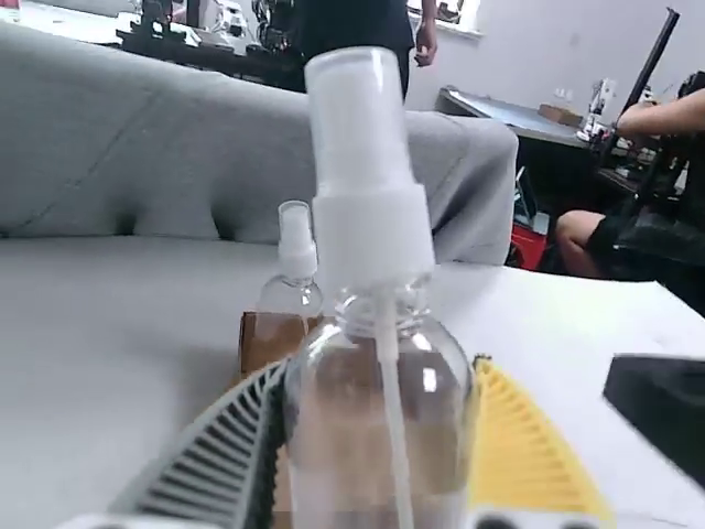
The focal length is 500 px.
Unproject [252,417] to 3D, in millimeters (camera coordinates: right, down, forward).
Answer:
(-20, 29, 97)

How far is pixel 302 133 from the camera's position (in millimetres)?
435

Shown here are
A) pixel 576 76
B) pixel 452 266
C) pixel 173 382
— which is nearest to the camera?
pixel 173 382

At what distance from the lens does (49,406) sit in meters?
0.304

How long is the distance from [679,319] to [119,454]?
562mm

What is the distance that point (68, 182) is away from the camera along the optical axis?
16.27 inches

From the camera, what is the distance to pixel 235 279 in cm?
45.2

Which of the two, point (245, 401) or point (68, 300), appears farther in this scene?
point (68, 300)

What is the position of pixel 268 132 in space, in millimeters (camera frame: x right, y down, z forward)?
(-72, -115, 424)

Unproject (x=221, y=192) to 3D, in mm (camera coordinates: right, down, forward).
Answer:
(-121, -70, 459)

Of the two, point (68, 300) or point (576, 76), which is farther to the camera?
point (576, 76)

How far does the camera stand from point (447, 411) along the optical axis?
0.100 metres

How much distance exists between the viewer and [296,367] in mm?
109

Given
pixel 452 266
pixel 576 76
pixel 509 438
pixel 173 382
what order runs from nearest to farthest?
pixel 509 438, pixel 173 382, pixel 452 266, pixel 576 76

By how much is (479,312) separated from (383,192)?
428 mm

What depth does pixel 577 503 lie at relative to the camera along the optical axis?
3.14 inches

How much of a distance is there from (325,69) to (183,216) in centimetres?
41.6

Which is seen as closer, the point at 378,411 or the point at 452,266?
the point at 378,411

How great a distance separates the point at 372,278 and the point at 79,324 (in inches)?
13.68

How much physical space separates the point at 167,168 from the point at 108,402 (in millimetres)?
204

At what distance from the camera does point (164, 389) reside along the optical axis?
0.329 m

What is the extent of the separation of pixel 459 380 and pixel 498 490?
0.023 metres

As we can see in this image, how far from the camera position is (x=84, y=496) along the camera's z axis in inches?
10.23
